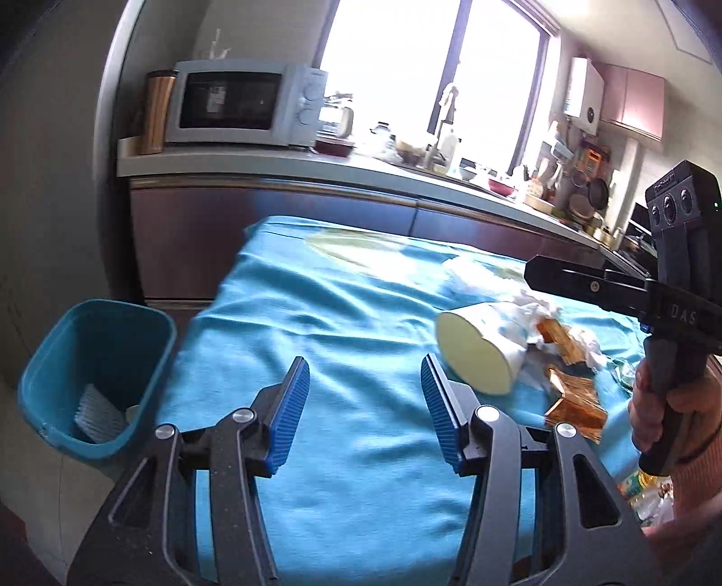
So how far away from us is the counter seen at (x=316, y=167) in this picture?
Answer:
0.555 meters
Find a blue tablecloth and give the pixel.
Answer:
(x=343, y=325)
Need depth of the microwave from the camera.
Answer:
0.559 meters
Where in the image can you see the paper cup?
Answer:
(x=479, y=356)
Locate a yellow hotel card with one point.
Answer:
no yellow hotel card in view
